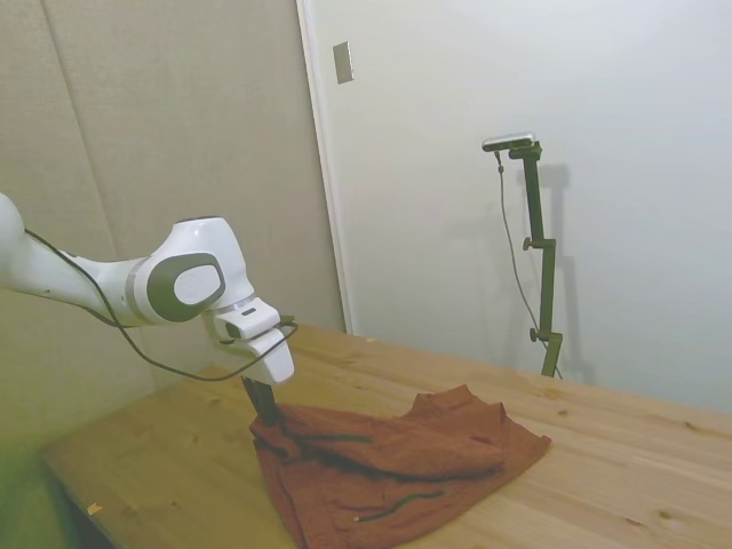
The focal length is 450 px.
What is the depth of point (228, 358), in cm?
72.7
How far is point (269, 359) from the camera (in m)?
0.63
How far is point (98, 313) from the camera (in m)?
0.62
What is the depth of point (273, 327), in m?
0.66
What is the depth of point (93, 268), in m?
0.60
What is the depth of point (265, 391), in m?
0.72
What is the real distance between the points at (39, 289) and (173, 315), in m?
0.15
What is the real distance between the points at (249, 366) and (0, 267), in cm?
33.8
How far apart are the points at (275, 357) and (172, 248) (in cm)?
20.3
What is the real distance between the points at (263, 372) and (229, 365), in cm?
11.1
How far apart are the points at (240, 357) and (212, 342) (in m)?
0.09
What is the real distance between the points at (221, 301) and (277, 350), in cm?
10.8
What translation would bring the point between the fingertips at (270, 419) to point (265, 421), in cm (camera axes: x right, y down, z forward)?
-0.5, -0.1, -1.4
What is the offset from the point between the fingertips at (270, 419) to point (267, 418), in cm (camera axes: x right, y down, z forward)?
-0.2, -0.7, -1.5
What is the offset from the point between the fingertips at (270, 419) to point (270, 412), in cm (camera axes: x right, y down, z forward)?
0.3, -1.5, -1.2
